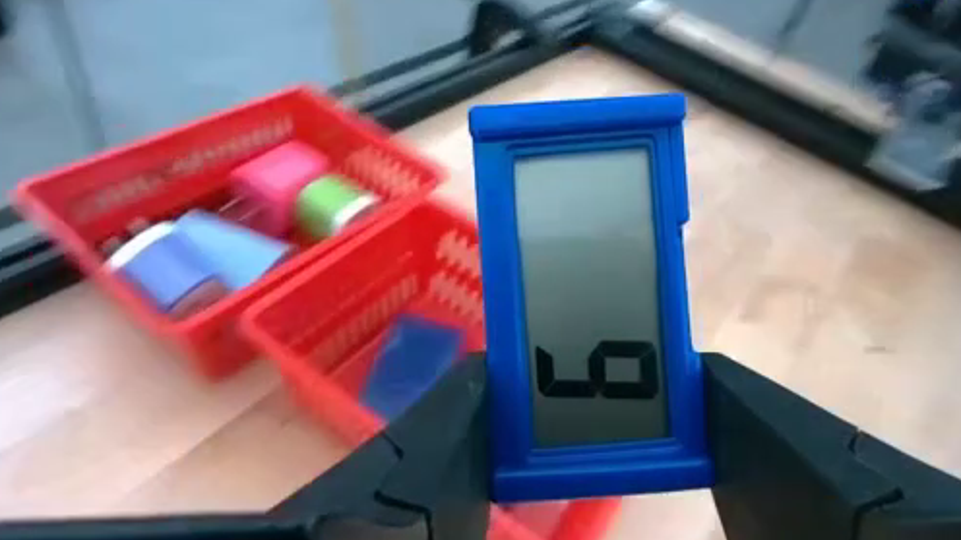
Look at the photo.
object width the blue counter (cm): 3.2
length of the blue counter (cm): 6.0
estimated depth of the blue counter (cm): 9.9
